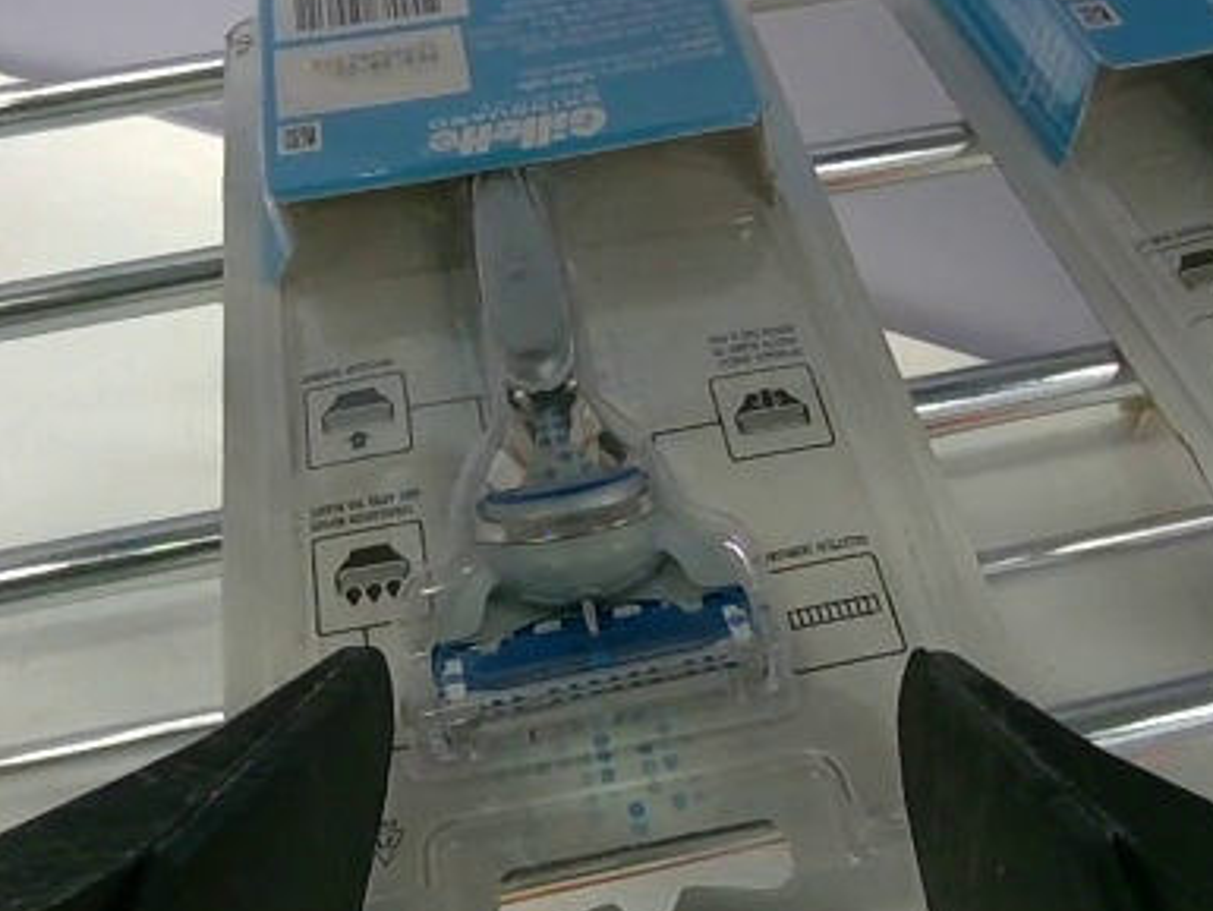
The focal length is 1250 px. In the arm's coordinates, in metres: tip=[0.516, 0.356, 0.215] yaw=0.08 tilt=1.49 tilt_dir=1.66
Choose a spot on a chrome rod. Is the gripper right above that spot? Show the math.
Chrome rod: pixel (181, 80)
Where the gripper would land: (627, 702)
Gap right in the image ≈ -0.091 m
Gap up in the image ≈ 0.140 m
Image right, in the arm's axes = (cos(yaw), sin(yaw)) = (cos(0.08), sin(0.08)) = (0.997, 0.080)
Image up, in the arm's axes = (-sin(yaw), cos(yaw)) = (-0.080, 0.997)
Move = gap right × image right + gap up × image up = -0.091 × (0.997, 0.080) + 0.140 × (-0.080, 0.997) = (-0.102, 0.132) m
Target = tip + move = (0.516, 0.356) + (-0.102, 0.132) = (0.414, 0.488) m
Distance to move = √((-0.102)² + 0.132²) = 0.167 m
Lined up (within 0.02 m)? 0.167 ≥ 0.02, so no
